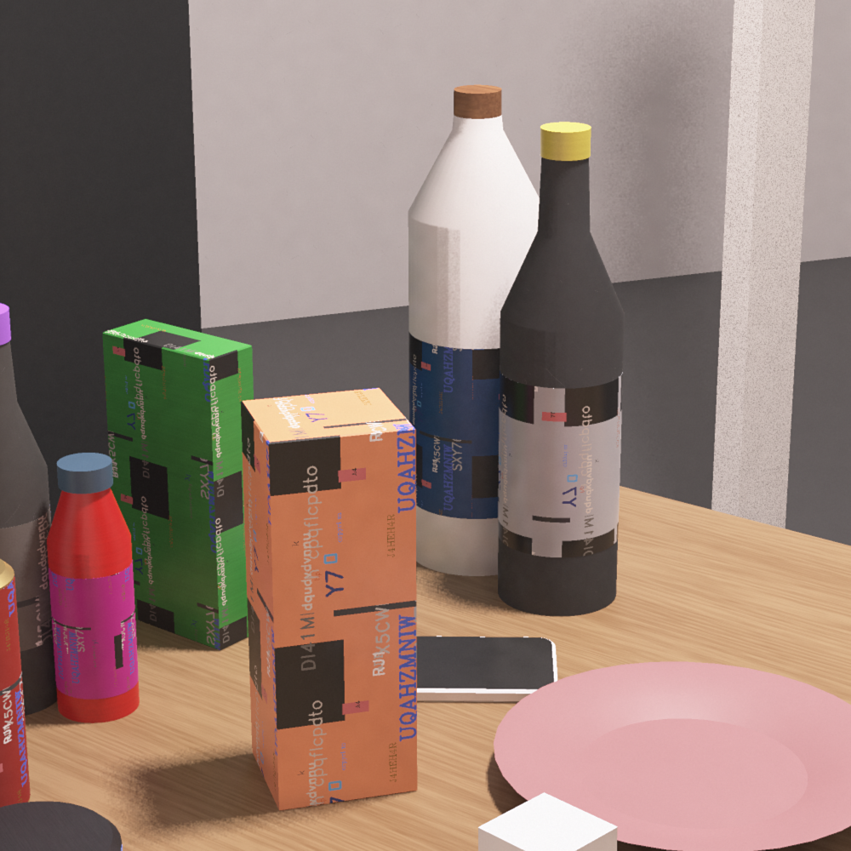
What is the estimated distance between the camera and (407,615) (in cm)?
108.8

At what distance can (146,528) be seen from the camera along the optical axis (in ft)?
4.260

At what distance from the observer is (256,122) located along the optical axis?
164.68 inches

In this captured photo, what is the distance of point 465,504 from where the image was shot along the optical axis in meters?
1.376

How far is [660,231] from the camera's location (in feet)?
15.057

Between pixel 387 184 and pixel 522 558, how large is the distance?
3054 millimetres

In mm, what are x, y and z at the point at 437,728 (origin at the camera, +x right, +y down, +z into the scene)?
(7, 169, 1190)

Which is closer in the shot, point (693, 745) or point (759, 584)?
point (693, 745)

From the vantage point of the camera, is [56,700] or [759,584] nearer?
[56,700]

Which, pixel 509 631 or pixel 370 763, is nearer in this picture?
pixel 370 763

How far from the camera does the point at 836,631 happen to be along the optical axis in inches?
51.59

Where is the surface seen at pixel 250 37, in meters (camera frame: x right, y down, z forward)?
(-0.338, -0.751, 4.125)

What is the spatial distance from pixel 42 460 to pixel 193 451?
103mm

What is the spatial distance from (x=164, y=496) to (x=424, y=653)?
0.597 feet

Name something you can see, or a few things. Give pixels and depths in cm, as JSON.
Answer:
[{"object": "box", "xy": [181, 474], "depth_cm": 126.5}]

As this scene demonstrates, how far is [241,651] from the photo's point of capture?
1.285 m

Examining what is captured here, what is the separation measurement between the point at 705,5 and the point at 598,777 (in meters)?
3.532

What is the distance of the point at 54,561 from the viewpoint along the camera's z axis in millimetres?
1174
